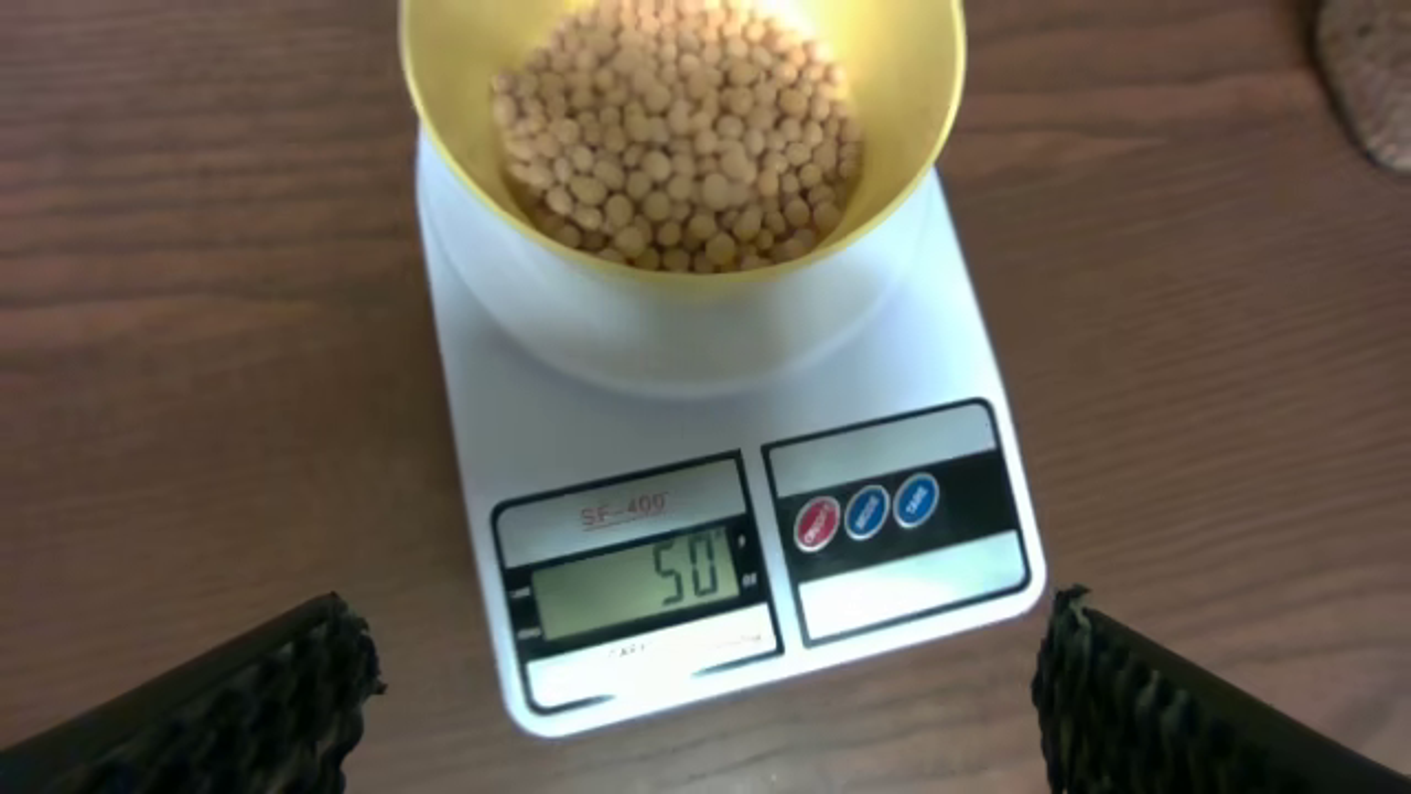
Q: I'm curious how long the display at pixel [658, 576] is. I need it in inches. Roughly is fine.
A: approx. 2 inches
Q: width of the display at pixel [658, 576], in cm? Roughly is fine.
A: approx. 2 centimeters
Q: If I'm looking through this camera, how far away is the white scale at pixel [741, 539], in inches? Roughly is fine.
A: approx. 8 inches
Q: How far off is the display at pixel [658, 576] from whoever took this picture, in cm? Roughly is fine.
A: approx. 19 centimeters
